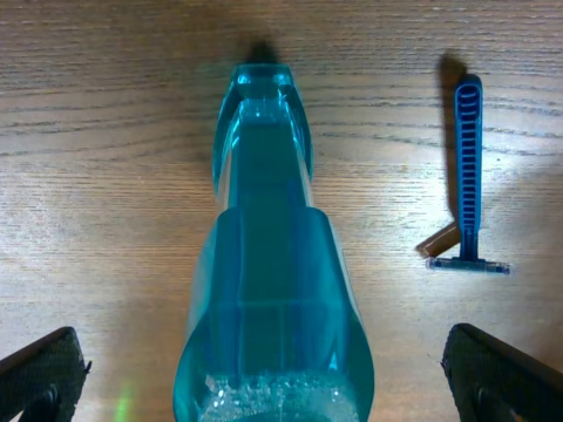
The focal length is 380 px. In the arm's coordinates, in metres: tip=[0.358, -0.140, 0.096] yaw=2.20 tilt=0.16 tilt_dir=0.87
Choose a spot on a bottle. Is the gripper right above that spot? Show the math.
Bottle: at (276, 361)
Where the gripper would land: (259, 153)
Offset right in the picture: about 0.001 m
Offset up in the picture: about 0.034 m, ignoring height (the point only appears below the landing spot because of the viewpoint)
Picture right, in the arm's axes = (cos(yaw), sin(yaw)) = (cos(2.20), sin(2.20)) = (-0.589, 0.808)
Picture up, in the arm's axes = (-sin(yaw), cos(yaw)) = (-0.808, -0.589)
Move = offset right * picture right + offset up * picture up = 0.001 * (-0.589, 0.808) + 0.034 * (-0.808, -0.589) = (-0.028, -0.019) m
Target = tip + move = (0.358, -0.140) + (-0.028, -0.019) = (0.330, -0.159) m
Length of the move = sqrt((-0.028)^2 + (-0.019)^2) = 0.034 m
Lined up (within 0.02 m)? 0.034 >= 0.02, so no
